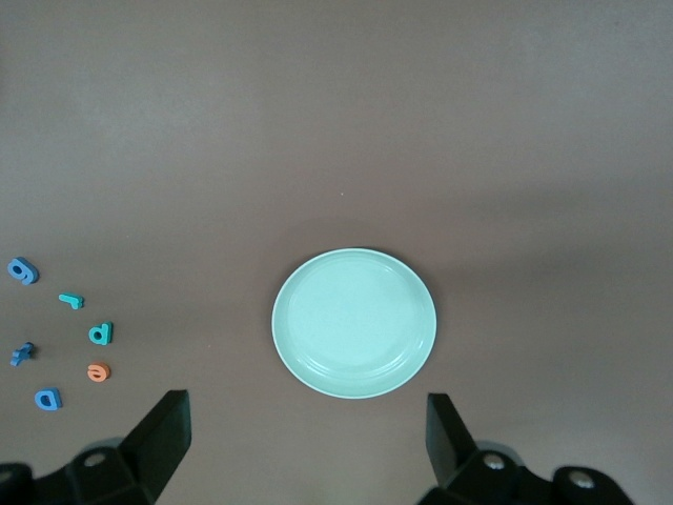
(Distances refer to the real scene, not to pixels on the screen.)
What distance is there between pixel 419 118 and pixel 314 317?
26.4 centimetres

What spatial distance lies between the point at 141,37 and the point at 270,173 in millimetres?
195

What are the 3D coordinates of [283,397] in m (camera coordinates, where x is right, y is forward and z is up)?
(-0.075, 0.548, -0.193)

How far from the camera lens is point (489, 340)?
1.683 feet

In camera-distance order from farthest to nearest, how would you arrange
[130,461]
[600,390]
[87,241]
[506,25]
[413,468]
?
[413,468]
[600,390]
[87,241]
[506,25]
[130,461]

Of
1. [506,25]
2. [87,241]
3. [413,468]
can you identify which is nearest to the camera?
[506,25]

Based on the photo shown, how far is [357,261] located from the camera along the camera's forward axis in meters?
0.48

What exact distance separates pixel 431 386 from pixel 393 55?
40.4 centimetres

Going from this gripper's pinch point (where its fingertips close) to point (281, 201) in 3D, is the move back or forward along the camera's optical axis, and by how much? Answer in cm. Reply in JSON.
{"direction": "forward", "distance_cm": 30.9}

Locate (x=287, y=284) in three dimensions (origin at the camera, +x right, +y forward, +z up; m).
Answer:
(-0.060, 0.477, -0.036)

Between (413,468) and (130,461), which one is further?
(413,468)

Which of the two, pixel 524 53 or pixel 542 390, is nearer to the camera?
pixel 524 53

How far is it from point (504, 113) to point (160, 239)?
1.380ft

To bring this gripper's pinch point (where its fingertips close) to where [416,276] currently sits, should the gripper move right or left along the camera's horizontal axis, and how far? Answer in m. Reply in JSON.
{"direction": "right", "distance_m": 0.100}

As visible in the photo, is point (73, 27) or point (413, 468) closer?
point (73, 27)

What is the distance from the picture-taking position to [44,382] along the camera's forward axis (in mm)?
554

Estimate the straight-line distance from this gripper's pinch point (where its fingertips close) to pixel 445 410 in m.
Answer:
0.06

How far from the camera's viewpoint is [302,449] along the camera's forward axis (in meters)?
0.57

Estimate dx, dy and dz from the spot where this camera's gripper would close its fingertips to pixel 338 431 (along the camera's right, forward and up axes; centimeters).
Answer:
(0.9, 39.7, -18.6)

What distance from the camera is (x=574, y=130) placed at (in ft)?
1.44

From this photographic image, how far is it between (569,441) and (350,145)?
0.49 m

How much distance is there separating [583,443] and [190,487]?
562 millimetres

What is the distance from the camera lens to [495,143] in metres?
0.45

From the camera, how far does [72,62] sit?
438 millimetres

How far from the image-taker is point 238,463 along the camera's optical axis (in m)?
0.58

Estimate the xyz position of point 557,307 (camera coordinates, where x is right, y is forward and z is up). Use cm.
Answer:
(26.9, 49.8, -6.6)

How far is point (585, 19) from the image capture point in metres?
0.41
